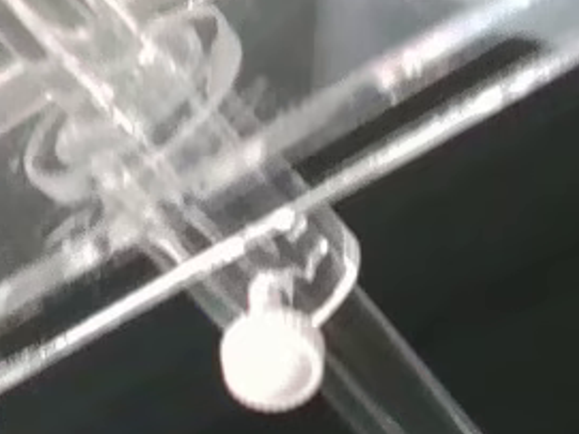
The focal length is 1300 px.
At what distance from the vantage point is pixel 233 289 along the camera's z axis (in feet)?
0.607

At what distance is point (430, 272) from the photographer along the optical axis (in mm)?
448

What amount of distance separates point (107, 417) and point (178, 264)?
35.8cm

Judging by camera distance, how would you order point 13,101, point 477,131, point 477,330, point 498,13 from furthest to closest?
point 477,131 > point 477,330 > point 13,101 > point 498,13

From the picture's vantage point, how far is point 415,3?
0.149m

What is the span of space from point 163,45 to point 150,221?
39 millimetres

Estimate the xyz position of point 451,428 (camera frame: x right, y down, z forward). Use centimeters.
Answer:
(2.7, 3.6, 21.9)

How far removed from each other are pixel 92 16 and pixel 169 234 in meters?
0.038

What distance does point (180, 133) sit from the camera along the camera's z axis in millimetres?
164

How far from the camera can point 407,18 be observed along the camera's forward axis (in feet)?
0.484

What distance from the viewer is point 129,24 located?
18.0cm

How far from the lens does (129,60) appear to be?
0.181 m

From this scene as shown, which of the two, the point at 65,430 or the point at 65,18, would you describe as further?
the point at 65,430

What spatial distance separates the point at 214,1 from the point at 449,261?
0.270 meters

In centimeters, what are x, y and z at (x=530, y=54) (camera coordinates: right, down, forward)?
(2.6, -1.8, 14.1)

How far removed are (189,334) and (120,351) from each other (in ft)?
0.122

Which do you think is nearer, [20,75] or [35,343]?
[35,343]

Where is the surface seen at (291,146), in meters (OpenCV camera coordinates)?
(0.000, -0.008, 0.148)

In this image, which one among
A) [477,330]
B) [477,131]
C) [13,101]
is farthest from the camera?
[477,131]

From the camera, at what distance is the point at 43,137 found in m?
0.189

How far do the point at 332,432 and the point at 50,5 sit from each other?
26.5cm

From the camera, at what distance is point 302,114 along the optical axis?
0.147 metres

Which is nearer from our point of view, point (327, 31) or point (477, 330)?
point (327, 31)
